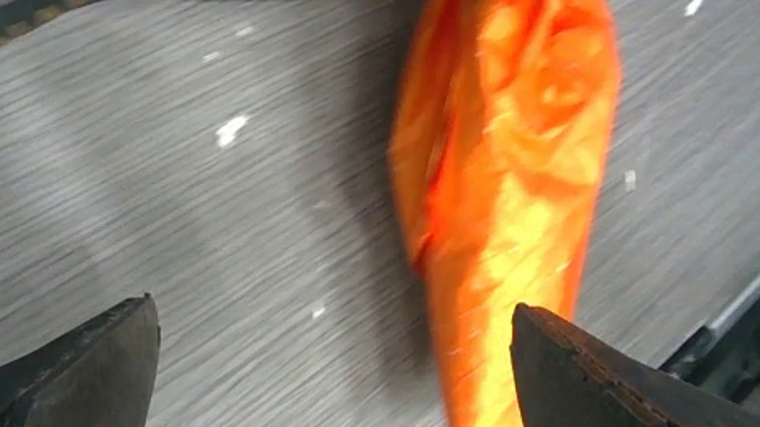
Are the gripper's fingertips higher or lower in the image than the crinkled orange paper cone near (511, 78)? lower
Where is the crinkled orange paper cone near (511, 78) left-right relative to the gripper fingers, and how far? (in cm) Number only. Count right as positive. +4.7
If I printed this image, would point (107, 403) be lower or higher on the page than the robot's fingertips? lower
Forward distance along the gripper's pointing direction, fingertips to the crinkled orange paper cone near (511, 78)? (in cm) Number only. 6.6
